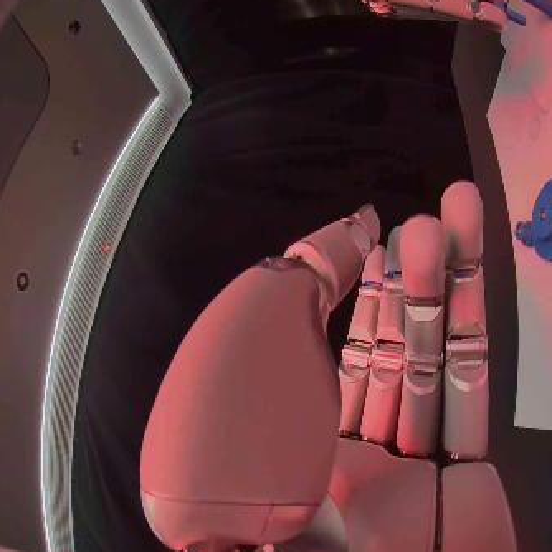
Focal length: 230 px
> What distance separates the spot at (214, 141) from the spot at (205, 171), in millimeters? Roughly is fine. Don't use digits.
One hundred ninety-three millimetres
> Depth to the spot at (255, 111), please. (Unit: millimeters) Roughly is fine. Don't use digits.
One thousand one hundred fifty-four millimetres
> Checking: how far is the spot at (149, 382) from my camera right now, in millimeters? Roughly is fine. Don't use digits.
Eight hundred thirty-seven millimetres
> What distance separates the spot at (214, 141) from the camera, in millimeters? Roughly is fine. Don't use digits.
One thousand one hundred ninety-nine millimetres
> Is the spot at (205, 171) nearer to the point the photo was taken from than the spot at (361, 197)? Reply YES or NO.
NO
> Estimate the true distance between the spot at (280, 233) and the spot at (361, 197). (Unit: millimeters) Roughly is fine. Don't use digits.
Two hundred ninety-five millimetres
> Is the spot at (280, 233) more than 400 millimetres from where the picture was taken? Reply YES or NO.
YES
